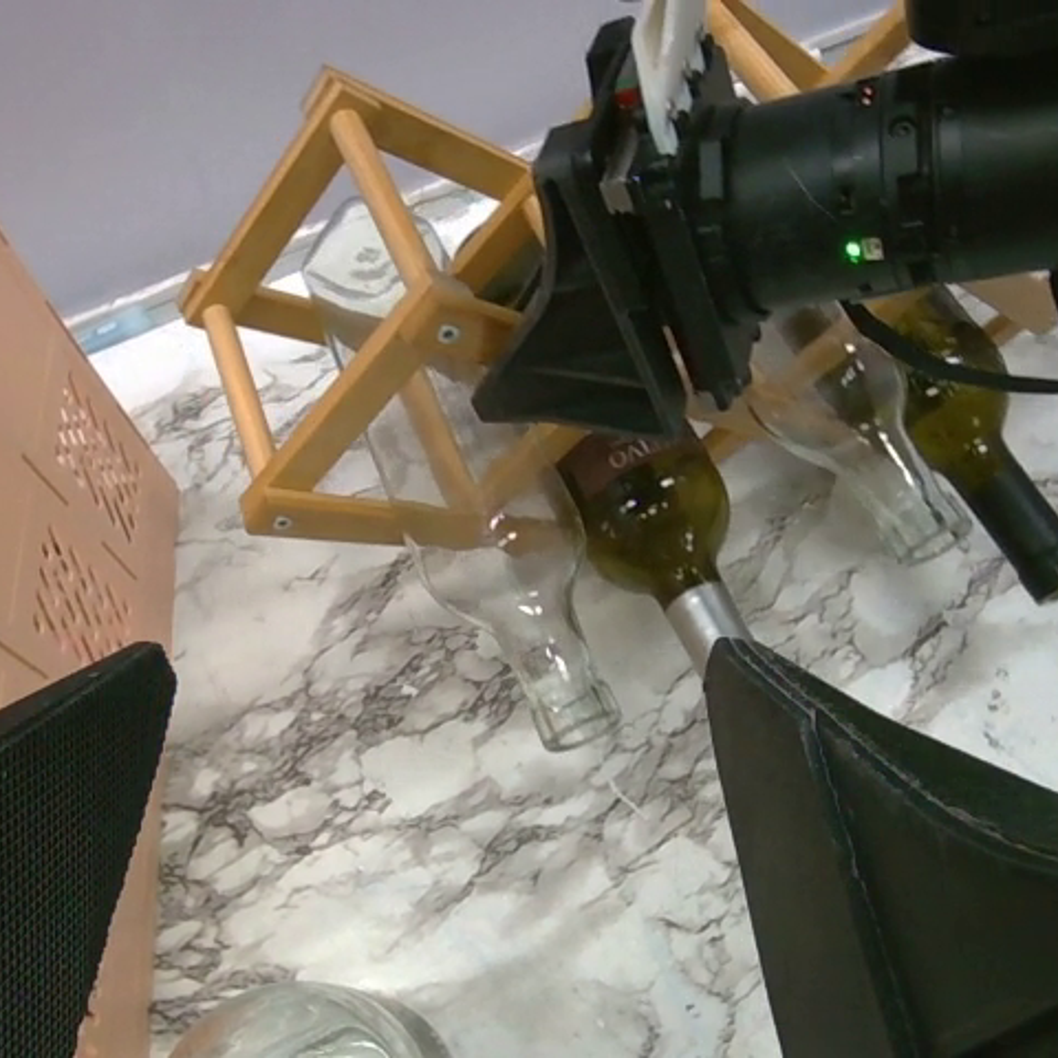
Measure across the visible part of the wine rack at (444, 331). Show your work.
Actual span ≈ 18.0 cm
Edges: (327, 68), (407, 531)
Apparent span = sqrt((407 - 327)^2 + (531 - 68)^2) = 470 px
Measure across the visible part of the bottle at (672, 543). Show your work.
Actual span ≈ 5.8 cm
Edges: (599, 568), (726, 526)
Apparent span = sqrt((726 - 599)^2 + (568 - 526)^2) = 134 px
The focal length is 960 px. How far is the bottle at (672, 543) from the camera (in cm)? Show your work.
Depth = focal length * actual span / apparent span = 960 * 5.8 / 134 = 41.6 cm
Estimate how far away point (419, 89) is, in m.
0.611
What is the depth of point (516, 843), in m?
0.453
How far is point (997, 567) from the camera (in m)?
0.499
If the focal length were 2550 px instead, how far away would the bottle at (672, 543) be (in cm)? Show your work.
Depth = focal length * actual span / apparent span = 2550 * 5.8 / 134 = 110.4 cm
